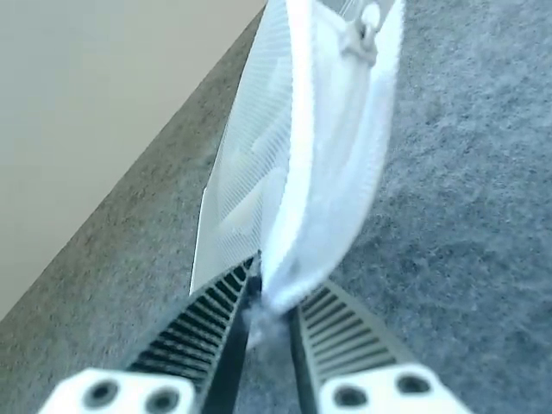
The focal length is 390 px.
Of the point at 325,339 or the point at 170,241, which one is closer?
the point at 325,339

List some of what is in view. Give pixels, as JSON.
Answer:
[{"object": "pouch", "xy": [293, 156]}, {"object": "ring", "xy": [370, 15]}]

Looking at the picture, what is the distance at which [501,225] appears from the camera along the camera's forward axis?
175 millimetres

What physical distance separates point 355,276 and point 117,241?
0.821 ft

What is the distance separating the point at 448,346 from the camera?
0.165 m

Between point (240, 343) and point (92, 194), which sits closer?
point (240, 343)

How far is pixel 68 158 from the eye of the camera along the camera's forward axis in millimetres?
433

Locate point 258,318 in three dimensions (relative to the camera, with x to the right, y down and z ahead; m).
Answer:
(-0.005, 0.032, 0.112)

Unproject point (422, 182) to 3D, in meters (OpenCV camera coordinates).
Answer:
(0.078, -0.012, 0.207)

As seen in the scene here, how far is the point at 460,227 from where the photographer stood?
0.608ft

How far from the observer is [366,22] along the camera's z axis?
97 mm

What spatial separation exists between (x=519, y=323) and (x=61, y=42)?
42.8 cm

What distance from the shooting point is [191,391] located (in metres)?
0.076

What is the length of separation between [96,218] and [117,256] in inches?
3.47

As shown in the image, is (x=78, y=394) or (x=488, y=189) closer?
(x=78, y=394)

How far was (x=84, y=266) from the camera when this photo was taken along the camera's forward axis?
14.96 inches

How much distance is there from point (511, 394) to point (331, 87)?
13.2cm

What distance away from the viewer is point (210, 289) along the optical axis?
10.9cm
